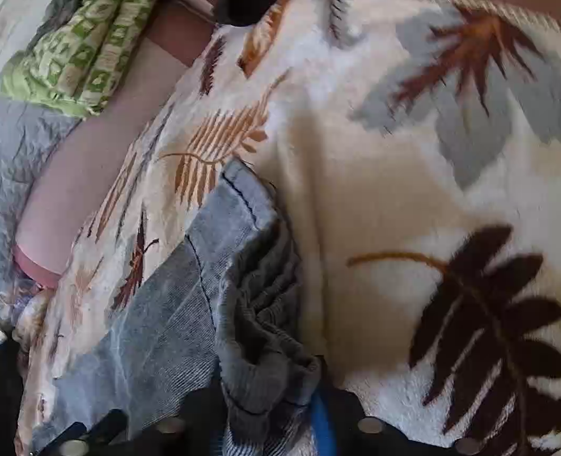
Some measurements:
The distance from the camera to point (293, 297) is 14.6 centimetres.
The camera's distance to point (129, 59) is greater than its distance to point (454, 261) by 43.9 centimetres.
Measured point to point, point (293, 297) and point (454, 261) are 7.4 centimetres apart.
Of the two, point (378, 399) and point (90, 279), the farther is point (90, 279).
